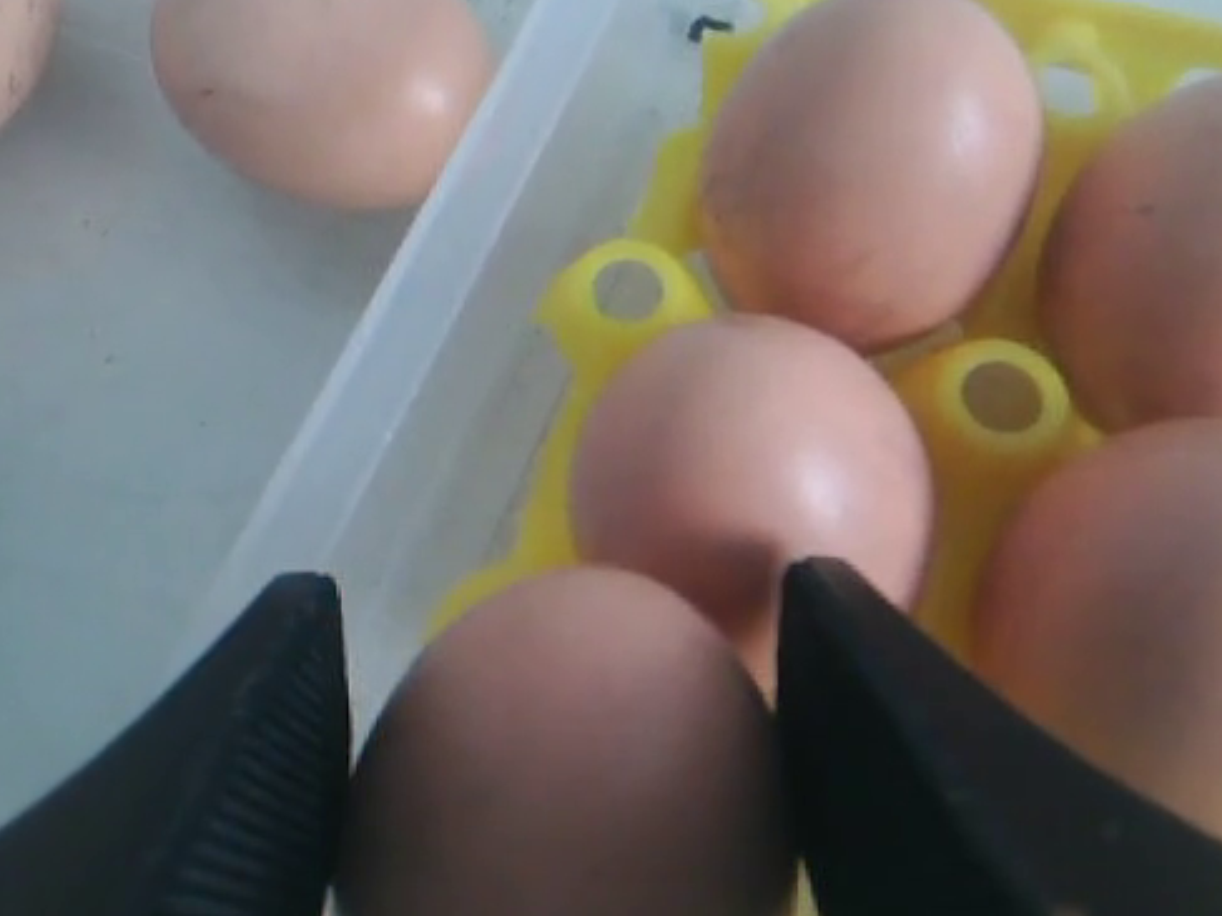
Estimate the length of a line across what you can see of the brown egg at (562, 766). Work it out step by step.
True span: about 3.5 cm
Edges: (357, 766), (779, 766)
Span in the image = 779 - 357 = 422 px
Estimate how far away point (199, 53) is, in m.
0.186
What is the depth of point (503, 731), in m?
0.097
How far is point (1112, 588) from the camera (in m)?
0.125
